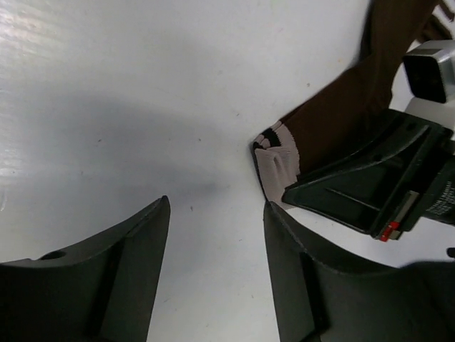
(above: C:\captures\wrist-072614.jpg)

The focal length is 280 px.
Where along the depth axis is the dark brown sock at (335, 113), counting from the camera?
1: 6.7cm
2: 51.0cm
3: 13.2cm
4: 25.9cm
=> 4: 25.9cm
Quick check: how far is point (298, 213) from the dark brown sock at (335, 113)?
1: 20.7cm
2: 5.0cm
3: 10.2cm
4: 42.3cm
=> 3: 10.2cm
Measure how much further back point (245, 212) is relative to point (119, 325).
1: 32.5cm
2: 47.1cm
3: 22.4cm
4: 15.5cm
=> 4: 15.5cm
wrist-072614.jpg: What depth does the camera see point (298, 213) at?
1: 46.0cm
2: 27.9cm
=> 2: 27.9cm
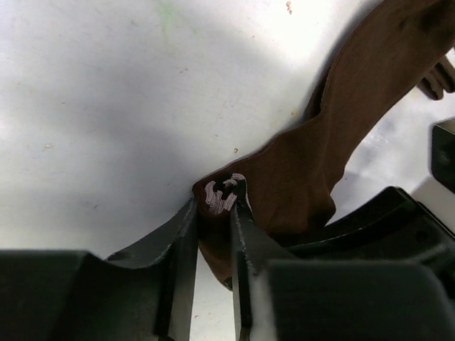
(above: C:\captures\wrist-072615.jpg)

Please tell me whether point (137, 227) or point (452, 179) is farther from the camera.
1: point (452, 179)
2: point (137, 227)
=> 1: point (452, 179)
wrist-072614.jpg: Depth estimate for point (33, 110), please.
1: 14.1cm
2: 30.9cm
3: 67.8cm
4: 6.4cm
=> 1: 14.1cm
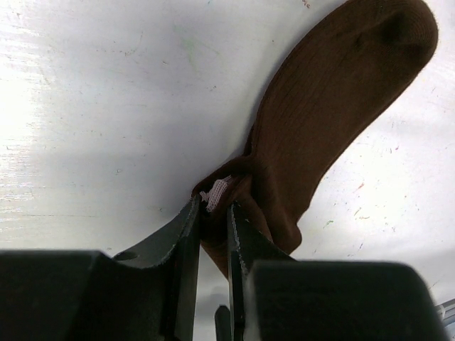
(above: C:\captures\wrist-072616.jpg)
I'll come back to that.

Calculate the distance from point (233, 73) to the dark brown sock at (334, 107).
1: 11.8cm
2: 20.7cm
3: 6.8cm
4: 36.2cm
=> 3: 6.8cm
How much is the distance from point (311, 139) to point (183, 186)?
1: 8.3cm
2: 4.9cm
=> 1: 8.3cm
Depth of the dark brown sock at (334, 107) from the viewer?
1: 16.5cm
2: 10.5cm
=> 1: 16.5cm
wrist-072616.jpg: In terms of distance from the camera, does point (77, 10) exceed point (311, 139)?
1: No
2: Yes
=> 1: No
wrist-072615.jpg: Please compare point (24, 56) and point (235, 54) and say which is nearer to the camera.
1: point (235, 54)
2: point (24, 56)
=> 2: point (24, 56)
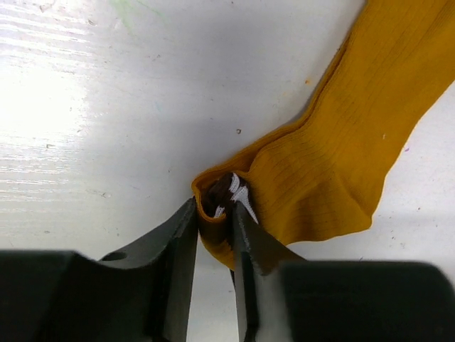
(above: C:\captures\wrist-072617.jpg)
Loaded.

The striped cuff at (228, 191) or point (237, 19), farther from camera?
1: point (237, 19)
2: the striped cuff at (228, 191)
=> 2: the striped cuff at (228, 191)
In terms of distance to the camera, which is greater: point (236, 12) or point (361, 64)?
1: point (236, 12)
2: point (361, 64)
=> 2: point (361, 64)
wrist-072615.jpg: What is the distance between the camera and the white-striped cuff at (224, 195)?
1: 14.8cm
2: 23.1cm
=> 1: 14.8cm
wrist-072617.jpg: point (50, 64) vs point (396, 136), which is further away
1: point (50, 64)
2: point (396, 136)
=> 2: point (396, 136)
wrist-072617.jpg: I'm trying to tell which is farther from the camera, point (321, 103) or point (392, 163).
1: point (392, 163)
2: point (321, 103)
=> 1: point (392, 163)
